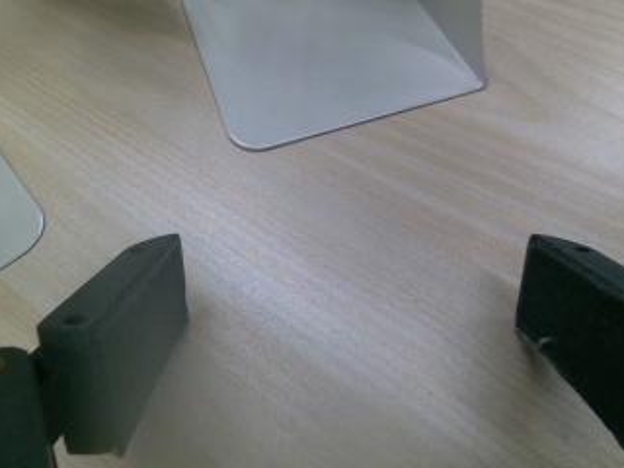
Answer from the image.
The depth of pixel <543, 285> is 79 mm.
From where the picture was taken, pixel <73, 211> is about 120 mm away.
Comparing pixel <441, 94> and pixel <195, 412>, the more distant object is pixel <441, 94>.
